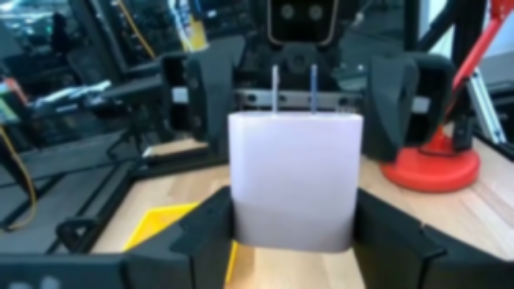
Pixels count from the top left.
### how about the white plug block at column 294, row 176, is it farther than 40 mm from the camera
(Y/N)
Y

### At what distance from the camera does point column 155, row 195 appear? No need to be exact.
582 mm

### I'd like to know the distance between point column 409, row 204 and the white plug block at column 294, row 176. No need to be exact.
391 mm

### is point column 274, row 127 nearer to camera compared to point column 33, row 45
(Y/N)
Y

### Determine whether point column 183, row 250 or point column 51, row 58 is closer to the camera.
point column 183, row 250

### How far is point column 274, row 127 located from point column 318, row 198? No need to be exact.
26 mm

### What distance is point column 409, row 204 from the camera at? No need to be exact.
406 mm

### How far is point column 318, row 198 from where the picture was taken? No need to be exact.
88 mm

